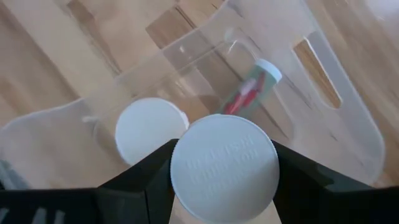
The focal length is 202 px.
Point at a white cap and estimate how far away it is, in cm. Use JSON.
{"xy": [225, 167], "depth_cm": 7.9}
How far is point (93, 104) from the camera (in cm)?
19.0
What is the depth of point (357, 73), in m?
0.193
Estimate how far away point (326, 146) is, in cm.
19.5
